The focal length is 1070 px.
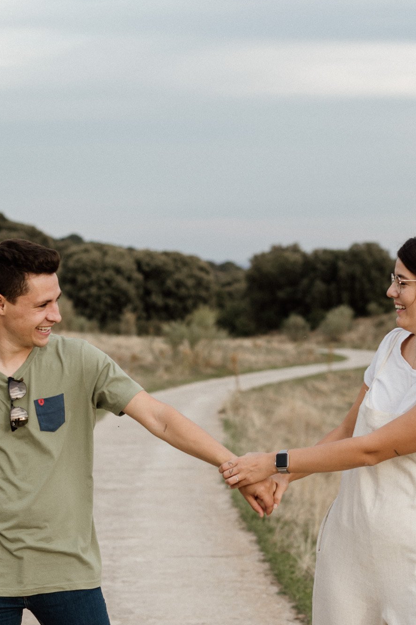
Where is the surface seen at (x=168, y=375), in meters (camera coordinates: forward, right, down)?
(31.38, -1.16, 1.82)

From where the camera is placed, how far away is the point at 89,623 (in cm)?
332

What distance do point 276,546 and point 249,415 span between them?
36.1ft

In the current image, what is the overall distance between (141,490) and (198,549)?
294 centimetres

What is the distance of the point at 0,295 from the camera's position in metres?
3.26

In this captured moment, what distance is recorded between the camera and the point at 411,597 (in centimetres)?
309

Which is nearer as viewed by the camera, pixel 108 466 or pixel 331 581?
pixel 331 581

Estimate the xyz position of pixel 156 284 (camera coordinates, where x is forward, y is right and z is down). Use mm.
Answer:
(59354, -2829, -1545)

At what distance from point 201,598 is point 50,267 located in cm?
438

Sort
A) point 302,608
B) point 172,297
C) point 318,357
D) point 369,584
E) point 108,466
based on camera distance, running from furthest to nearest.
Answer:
point 172,297 > point 318,357 > point 108,466 > point 302,608 > point 369,584

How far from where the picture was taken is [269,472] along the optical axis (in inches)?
151

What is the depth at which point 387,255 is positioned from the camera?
7210 cm

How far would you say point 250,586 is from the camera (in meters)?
7.52

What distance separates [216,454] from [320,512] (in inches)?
265

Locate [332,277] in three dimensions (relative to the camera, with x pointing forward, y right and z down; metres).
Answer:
(68.20, 7.91, -2.25)

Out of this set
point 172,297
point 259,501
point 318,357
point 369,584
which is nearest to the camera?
point 369,584

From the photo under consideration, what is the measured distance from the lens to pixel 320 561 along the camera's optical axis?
3.37 meters

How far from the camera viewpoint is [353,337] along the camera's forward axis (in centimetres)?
5971

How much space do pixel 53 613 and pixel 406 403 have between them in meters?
1.24

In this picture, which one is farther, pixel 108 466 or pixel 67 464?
pixel 108 466

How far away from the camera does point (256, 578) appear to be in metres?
7.76

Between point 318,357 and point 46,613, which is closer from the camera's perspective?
point 46,613

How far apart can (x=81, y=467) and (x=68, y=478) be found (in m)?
0.06
